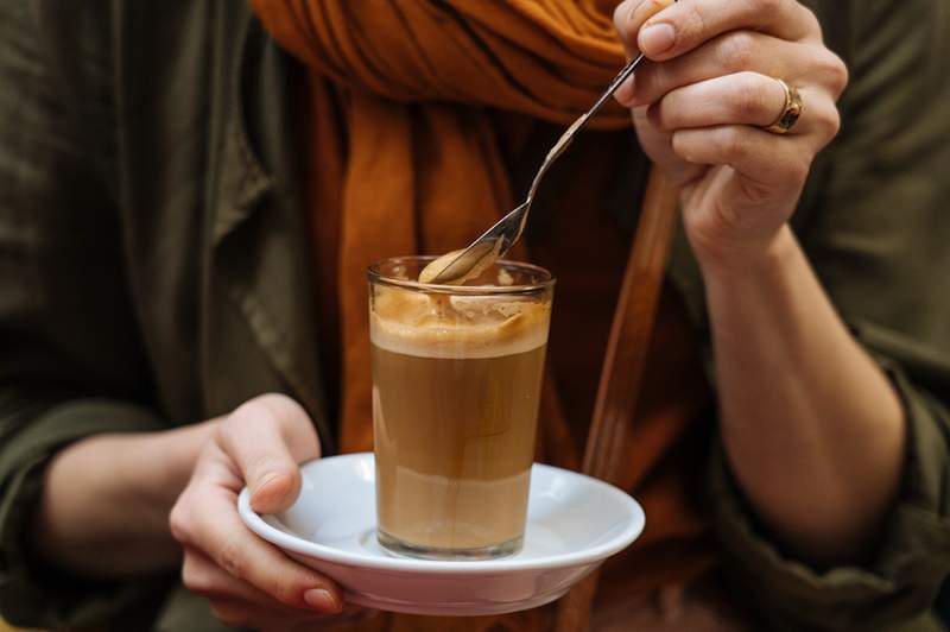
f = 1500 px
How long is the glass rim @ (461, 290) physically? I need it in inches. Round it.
3 inches
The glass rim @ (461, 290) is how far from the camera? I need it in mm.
530 millimeters
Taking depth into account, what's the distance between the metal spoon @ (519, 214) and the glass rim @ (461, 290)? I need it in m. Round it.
0.05 meters
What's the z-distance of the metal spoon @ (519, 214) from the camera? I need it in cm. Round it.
56 centimeters
